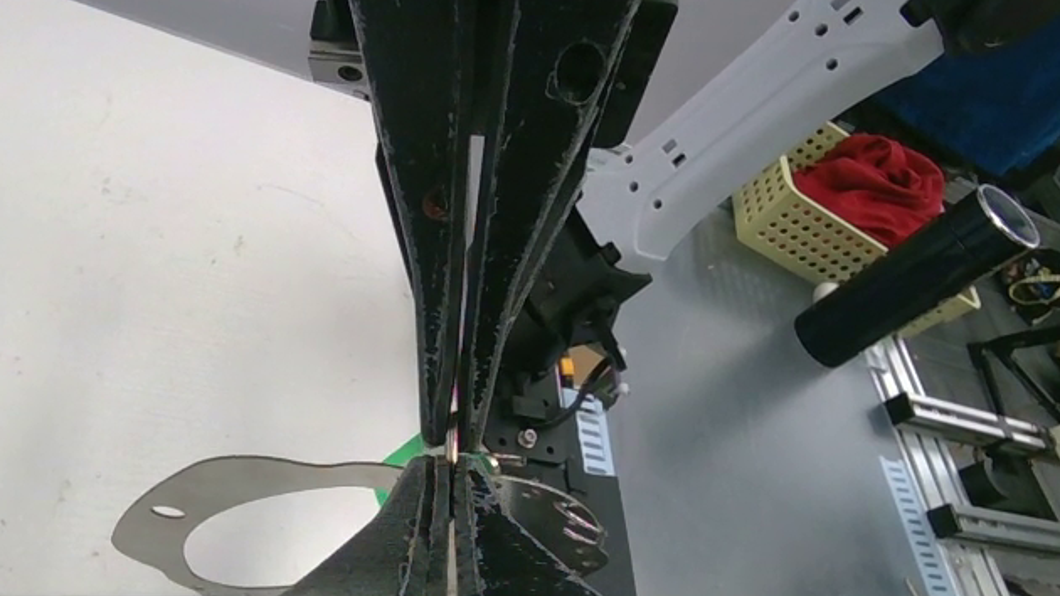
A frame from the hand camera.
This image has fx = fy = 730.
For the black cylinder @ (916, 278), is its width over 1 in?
yes
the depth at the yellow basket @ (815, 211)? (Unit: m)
Depth: 0.754 m.
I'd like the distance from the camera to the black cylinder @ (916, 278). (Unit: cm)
67.6 cm or so.
